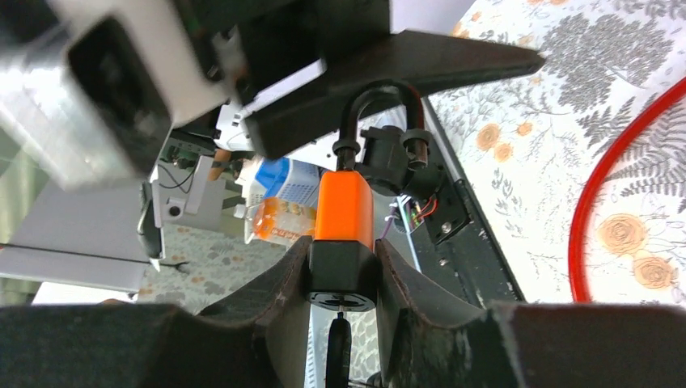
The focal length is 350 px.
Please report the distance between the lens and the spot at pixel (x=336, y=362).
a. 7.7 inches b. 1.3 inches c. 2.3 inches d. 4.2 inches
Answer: d. 4.2 inches
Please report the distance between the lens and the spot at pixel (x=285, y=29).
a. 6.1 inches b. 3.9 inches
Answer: a. 6.1 inches
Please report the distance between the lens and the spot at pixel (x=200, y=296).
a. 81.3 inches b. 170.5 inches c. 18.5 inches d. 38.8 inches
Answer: a. 81.3 inches
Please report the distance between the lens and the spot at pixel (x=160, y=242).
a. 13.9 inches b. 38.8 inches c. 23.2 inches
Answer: c. 23.2 inches
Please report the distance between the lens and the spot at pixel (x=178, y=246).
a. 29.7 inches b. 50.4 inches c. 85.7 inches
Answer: c. 85.7 inches
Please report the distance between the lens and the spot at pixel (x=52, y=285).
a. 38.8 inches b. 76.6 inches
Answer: b. 76.6 inches
